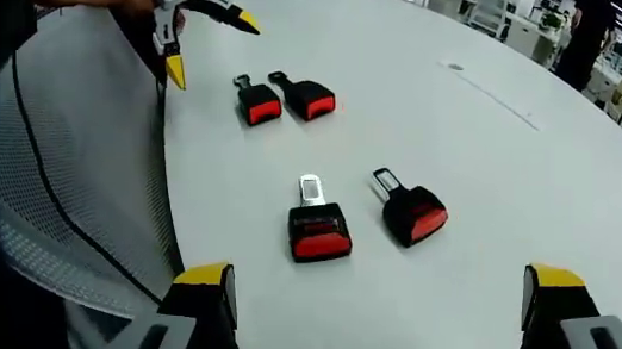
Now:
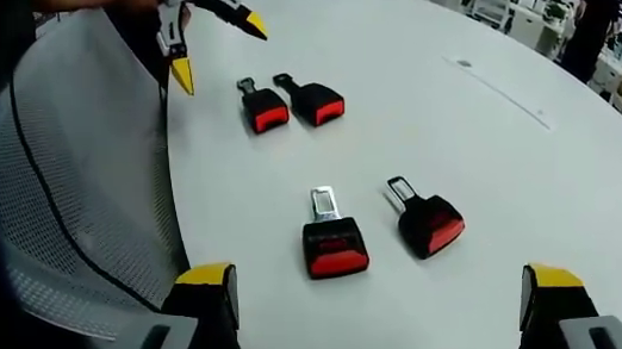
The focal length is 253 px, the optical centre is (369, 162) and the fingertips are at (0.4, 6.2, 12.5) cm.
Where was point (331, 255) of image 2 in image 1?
[315, 237]
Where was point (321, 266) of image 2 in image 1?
[305, 248]
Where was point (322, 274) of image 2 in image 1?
[306, 257]
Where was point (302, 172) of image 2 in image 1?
[292, 162]
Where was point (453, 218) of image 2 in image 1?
[436, 208]
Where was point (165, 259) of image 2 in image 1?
[156, 240]
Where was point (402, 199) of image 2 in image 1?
[386, 189]
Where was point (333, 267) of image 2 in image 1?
[316, 250]
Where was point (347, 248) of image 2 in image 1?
[330, 231]
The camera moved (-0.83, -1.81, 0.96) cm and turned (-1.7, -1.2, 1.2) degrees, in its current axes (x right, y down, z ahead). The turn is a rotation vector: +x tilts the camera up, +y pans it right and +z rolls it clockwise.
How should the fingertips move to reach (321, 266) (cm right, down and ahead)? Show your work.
Match in image 1: (305, 248)
Lens distortion: too large to triangulate
Estimated depth ≈ 19.2 cm
Right of the camera ≈ -3.9 cm
Down from the camera ≈ 8.5 cm
From the fingertips = (right, down, depth) − fingertips = (-3.9, 8.5, 19.2) − (0.4, 6.2, 12.5) = (-4.3, 2.3, 6.7) cm
Between the fingers? no
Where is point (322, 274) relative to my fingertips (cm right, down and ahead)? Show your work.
Match in image 1: (306, 257)
Lens distortion: too large to triangulate
Estimated depth ≈ 19.5 cm
Right of the camera ≈ -3.9 cm
Down from the camera ≈ 9.5 cm
From the fingertips = (right, down, depth) − fingertips = (-3.9, 9.5, 19.5) − (0.4, 6.2, 12.5) = (-4.3, 3.3, 7.0) cm
Between the fingers? no
